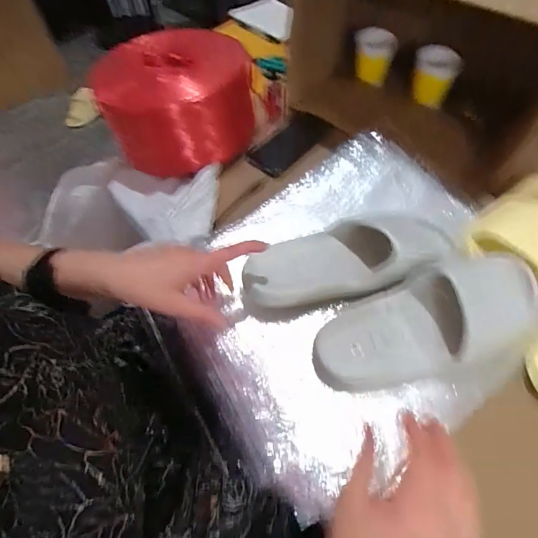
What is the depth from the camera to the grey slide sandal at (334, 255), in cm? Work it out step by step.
Edges: (244, 295), (440, 229)
Physical size across the view ≈ 25.5 cm
Apparent size = sqrt((440 - 244)^2 + (295 - 229)^2) = 207 px
Focal length ≈ 360 px
Depth = focal length * physical size / apparent size = 360 * 25.5 / 207 = 44.3 cm
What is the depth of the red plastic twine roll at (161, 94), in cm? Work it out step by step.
Edges: (88, 85), (252, 85)
Physical size across the view ≈ 28.3 cm
Apparent size = 252 - 88 = 164 px
Depth = focal length * physical size / apparent size = 360 * 28.3 / 164 = 62.1 cm
